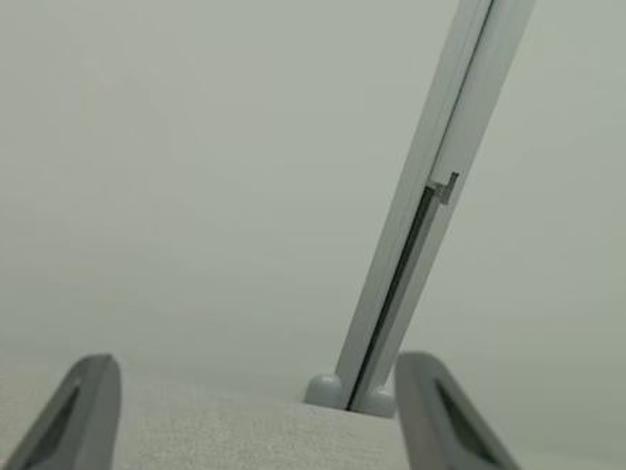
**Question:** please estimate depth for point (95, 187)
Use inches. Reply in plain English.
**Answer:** The distance from the camera to point (95, 187) comes out to 27.5 inches.

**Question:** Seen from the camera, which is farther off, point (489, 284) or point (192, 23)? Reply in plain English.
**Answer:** Seen from the camera, of point (489, 284) and point (192, 23) the further one is point (489, 284).

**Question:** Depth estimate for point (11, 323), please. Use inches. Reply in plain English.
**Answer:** The camera sees point (11, 323) at a depth of 28.6 inches.

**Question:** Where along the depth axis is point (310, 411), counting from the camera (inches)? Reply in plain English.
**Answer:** Point (310, 411) lies at roughly 18.2 inches from the camera.

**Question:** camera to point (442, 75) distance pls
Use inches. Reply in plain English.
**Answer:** The distance from the camera to point (442, 75) is 28.1 inches.

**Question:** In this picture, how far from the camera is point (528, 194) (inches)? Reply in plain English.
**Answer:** Point (528, 194) is at a depth of 29.9 inches.

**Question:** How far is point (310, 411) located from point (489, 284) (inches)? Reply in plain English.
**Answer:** Going straight from point (310, 411) to point (489, 284) covers 15.2 inches.

